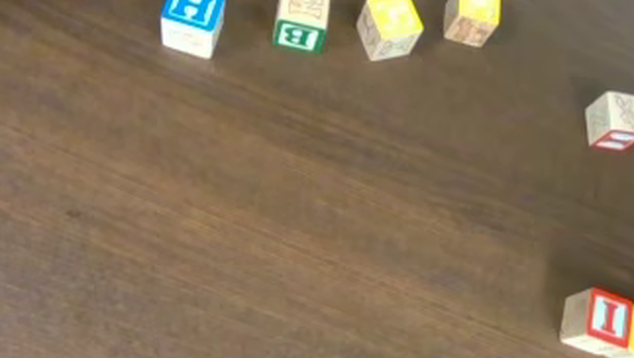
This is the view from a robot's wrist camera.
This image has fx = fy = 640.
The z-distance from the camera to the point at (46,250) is 35.2 centimeters.
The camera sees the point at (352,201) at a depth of 39.1 centimeters.
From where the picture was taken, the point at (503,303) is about 38.5 centimeters away.
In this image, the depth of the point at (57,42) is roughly 39.4 centimeters.
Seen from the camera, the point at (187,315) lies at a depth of 35.2 centimeters.
